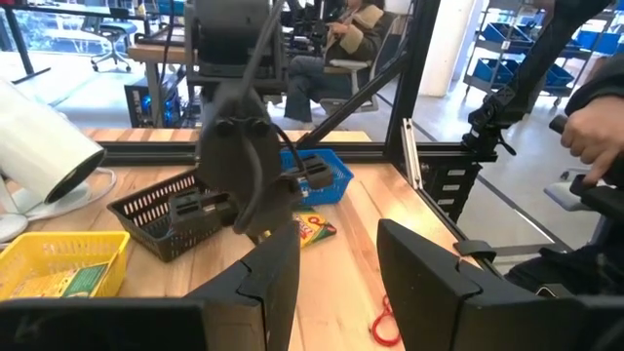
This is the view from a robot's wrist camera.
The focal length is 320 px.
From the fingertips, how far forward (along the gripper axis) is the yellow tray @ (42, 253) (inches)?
7.5 inches
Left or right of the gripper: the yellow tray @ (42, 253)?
left
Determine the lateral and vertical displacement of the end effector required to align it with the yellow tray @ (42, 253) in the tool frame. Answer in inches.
left by 12.0 inches; down by 5.4 inches
